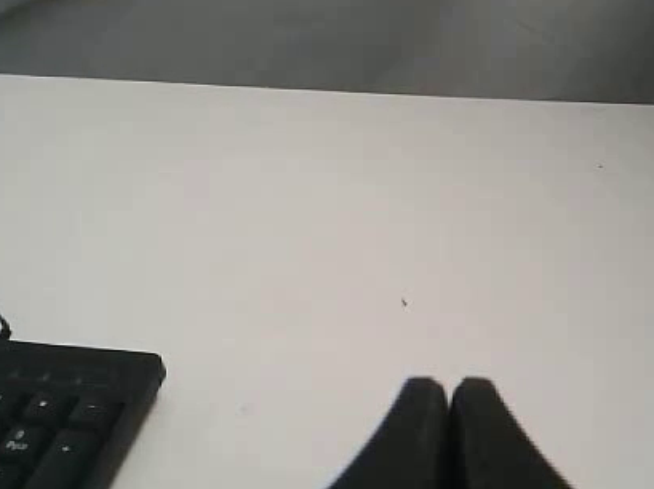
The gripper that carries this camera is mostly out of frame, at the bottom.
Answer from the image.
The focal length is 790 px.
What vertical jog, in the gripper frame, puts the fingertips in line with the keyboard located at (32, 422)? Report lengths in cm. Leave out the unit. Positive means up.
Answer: -10.1
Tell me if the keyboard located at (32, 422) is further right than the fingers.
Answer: Nope.
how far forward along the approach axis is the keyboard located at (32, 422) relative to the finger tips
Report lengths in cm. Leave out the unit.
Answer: 17.9
